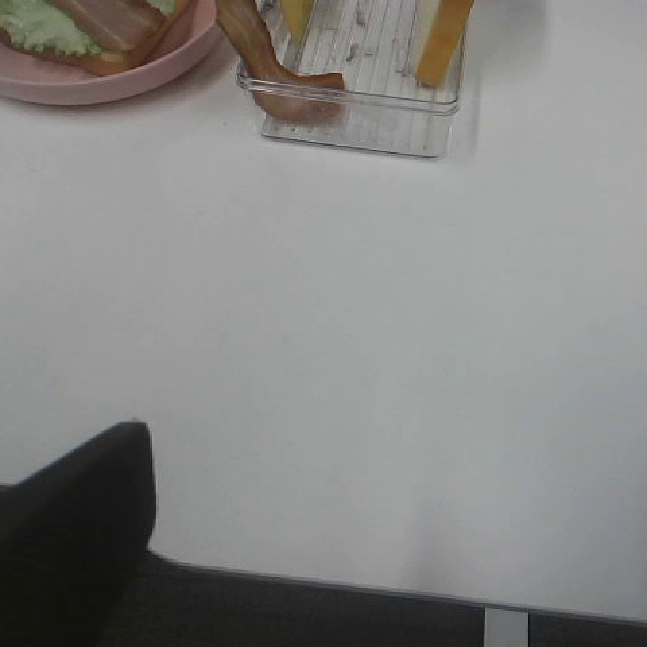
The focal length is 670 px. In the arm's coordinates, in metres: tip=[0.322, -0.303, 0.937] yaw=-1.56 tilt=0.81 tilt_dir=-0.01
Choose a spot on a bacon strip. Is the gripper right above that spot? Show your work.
Bacon strip: at (117, 26)
Going straight down, the gripper lands at: (393, 562)
Gap right in the picture ≈ -0.178 m
Gap up in the picture ≈ 0.322 m
Picture right, in the arm's axes = (cos(yaw), sin(yaw)) = (cos(-1.56), sin(-1.56)) = (0.011, -1.000)
Picture up, in the arm's axes = (-sin(yaw), cos(yaw)) = (1.000, 0.011)
Move = gap right × picture right + gap up × picture up = -0.178 × (0.011, -1.000) + 0.322 × (1.000, 0.011) = (0.320, 0.182) m
Goal = tip + move = (0.322, -0.303) + (0.320, 0.182) = (0.642, -0.121) m
Distance to move = √(0.320² + 0.182²) = 0.368 m
Lined up (within 0.02 m)? 0.368 ≥ 0.02, so no
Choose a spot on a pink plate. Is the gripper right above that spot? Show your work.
Pink plate: at (15, 74)
Going straight down, the gripper lands at: (393, 562)
Gap right in the picture ≈ -0.244 m
Gap up in the picture ≈ 0.295 m
Picture right, in the arm's axes = (cos(yaw), sin(yaw)) = (cos(-1.56), sin(-1.56)) = (0.011, -1.000)
Picture up, in the arm's axes = (-sin(yaw), cos(yaw)) = (1.000, 0.011)
Move = gap right × picture right + gap up × picture up = -0.244 × (0.011, -1.000) + 0.295 × (1.000, 0.011) = (0.292, 0.247) m
Goal = tip + move = (0.322, -0.303) + (0.292, 0.247) = (0.614, -0.056) m
Distance to move = √(0.292² + 0.247²) = 0.382 m
Lined up (within 0.02 m)? 0.382 ≥ 0.02, so no
